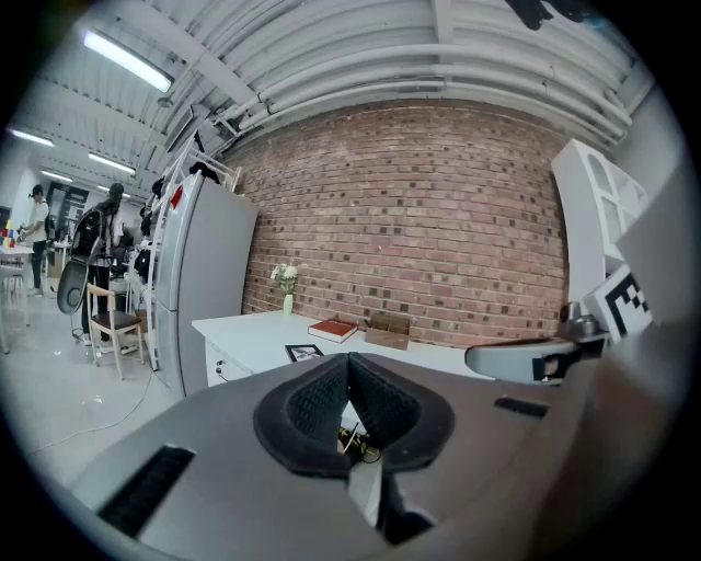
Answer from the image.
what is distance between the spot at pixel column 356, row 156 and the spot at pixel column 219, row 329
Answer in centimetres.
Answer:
126.0 cm
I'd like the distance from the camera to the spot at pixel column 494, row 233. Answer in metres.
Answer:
0.693 m
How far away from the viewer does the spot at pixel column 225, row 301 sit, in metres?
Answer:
0.999 m
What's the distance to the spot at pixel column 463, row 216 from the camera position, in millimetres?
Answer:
755 mm
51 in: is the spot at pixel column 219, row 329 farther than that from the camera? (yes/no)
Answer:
No
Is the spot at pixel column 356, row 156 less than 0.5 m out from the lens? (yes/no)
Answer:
No
